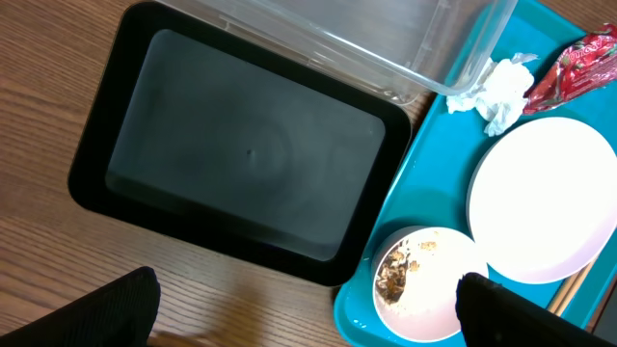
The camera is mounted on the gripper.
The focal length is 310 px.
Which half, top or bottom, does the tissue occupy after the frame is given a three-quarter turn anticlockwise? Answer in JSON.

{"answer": "bottom"}

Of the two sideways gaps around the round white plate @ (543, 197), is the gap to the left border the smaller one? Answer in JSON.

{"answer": "no"}

